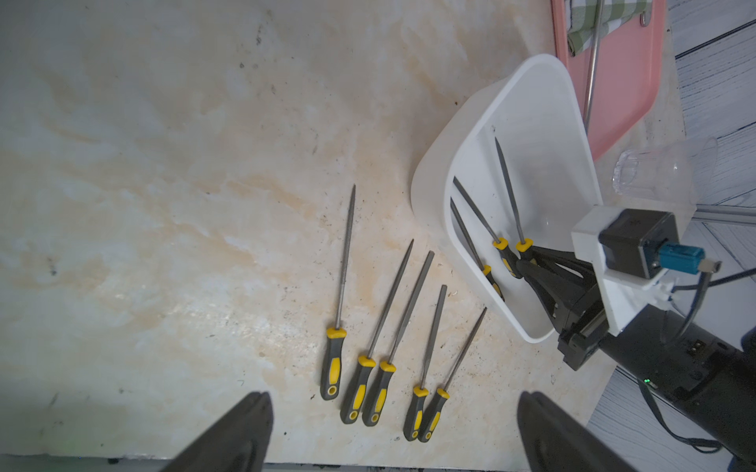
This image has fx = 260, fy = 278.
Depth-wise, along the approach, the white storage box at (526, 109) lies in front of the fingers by 21.4 centimeters.
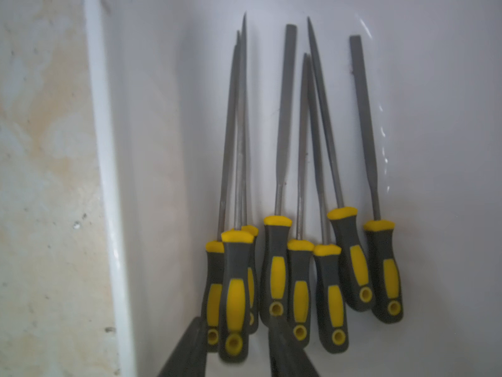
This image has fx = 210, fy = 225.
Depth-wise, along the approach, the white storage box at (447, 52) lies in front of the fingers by 7.5 centimeters.
